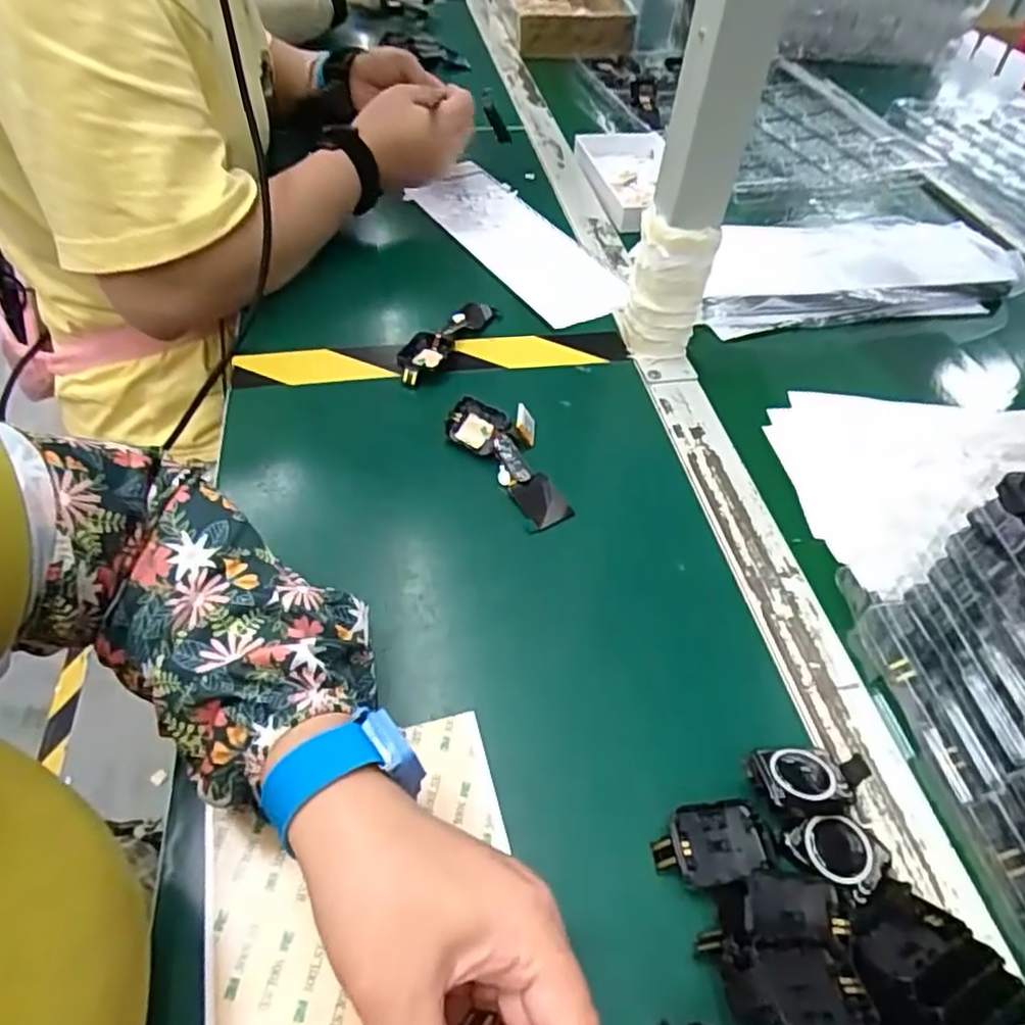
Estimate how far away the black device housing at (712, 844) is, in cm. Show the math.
Edges: (650, 844), (772, 844)
Actual size ≈ 5.2 cm
Apparent size = 772 - 650 = 122 px
Focal length ≈ 680 px
Depth = focal length × actual size / apparent size = 680 × 5.2 / 122 = 29.0 cm
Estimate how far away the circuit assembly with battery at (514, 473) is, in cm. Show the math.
Edges: (462, 398), (573, 516)
Actual size ≈ 10.5 cm
Apparent size = √((573 - 462)² + (516 - 398)²) = 162 px
Depth = focal length × actual size / apparent size = 680 × 10.5 / 162 = 44.1 cm
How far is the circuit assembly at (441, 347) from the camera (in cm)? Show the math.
Edges: (402, 382), (488, 305)
Actual size ≈ 8.9 cm
Apparent size = √((488 - 402)² + (382 - 305)²) = 115 px
Depth = focal length × actual size / apparent size = 680 × 8.9 / 115 = 52.6 cm
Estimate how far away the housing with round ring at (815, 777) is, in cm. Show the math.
Edges: (744, 762), (867, 777)
Actual size ≈ 5.7 cm
Apparent size = √((867 - 744)² + (777 - 762)²) = 124 px
Depth = focal length × actual size / apparent size = 680 × 5.7 / 124 = 31.3 cm
